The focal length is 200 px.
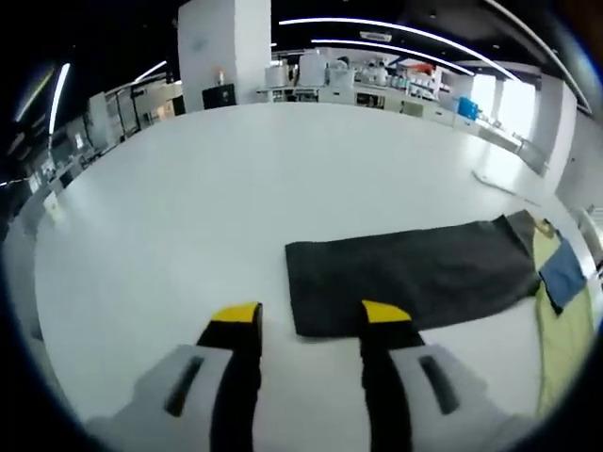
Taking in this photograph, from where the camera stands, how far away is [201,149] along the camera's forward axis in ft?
1.31

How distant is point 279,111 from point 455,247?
0.74 m

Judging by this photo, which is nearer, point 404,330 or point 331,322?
point 404,330

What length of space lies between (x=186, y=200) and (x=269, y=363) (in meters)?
0.24

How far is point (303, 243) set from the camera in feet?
0.60

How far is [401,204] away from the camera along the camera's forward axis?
232mm

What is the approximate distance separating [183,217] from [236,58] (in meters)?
2.46

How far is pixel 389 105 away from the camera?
139.68 inches

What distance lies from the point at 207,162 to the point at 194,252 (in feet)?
0.76

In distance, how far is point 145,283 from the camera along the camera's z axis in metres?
0.14

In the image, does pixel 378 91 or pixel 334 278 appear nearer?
pixel 334 278

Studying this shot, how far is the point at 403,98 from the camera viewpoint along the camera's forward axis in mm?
1800

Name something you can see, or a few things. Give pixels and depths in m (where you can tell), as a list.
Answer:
- large white table (218,198): 0.241 m
- dark grey garment (410,273): 0.147 m
- yellow garment (565,330)

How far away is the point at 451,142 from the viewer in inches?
20.03

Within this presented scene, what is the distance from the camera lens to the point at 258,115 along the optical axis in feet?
2.12

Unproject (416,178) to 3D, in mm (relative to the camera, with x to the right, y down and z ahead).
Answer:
(176, -72, 287)

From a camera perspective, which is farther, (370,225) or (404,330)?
(370,225)

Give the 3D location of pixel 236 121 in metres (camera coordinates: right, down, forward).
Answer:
(-0.247, -0.342, 0.585)
